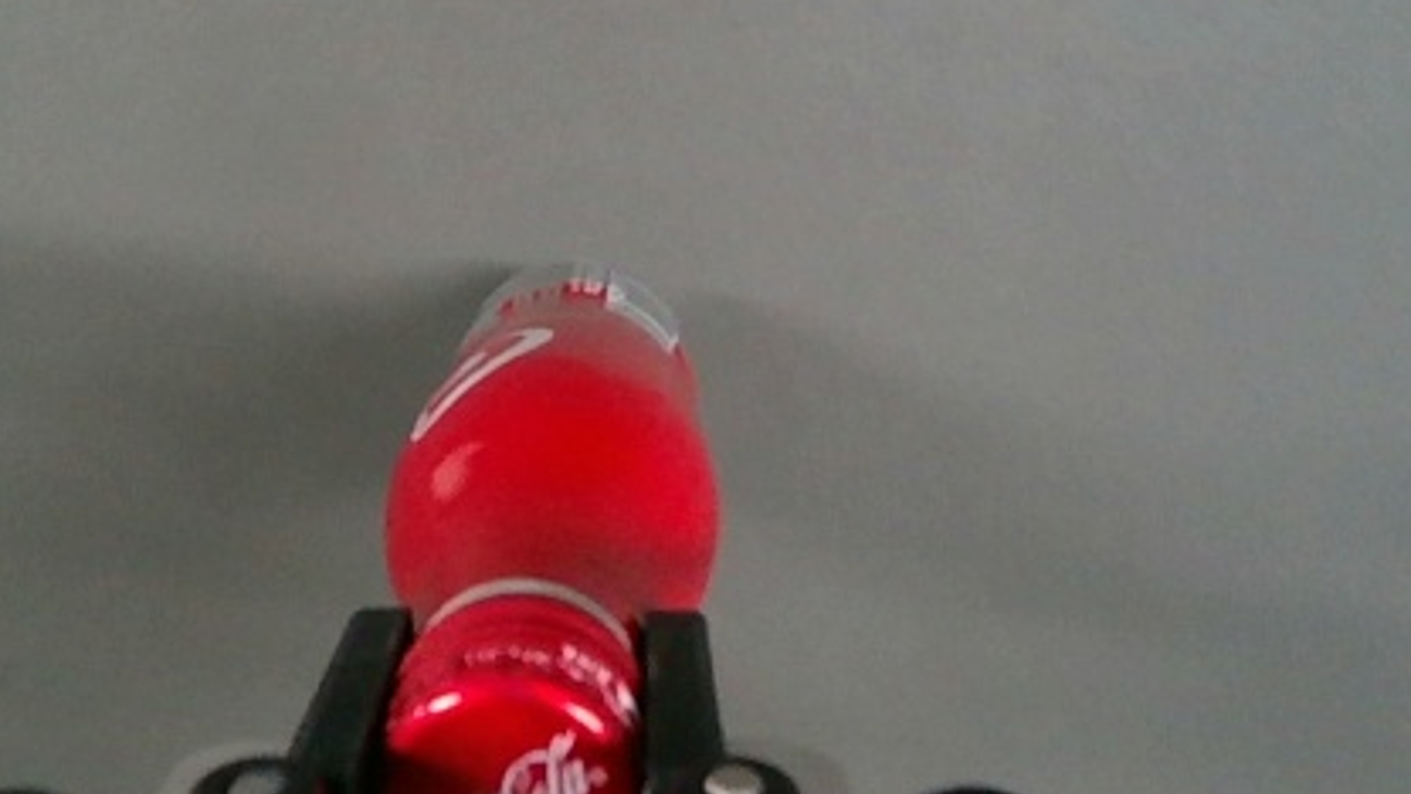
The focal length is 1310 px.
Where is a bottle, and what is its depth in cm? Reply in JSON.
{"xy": [551, 490], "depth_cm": 17.7}
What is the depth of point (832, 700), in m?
0.383
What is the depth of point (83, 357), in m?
0.368
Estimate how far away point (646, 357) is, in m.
0.229
